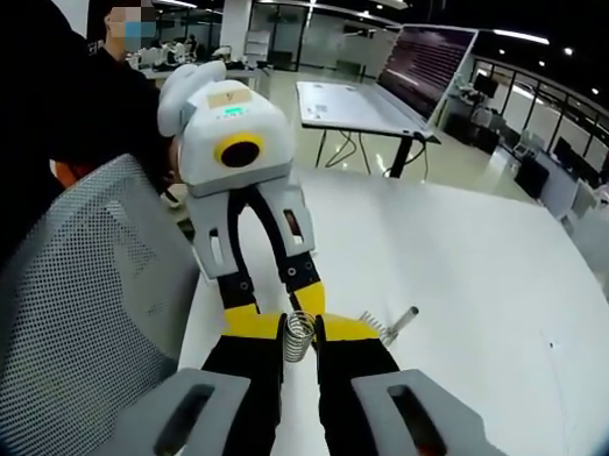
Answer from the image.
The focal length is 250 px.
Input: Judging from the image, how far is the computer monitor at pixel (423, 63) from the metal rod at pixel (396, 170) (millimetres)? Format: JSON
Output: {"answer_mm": 332}
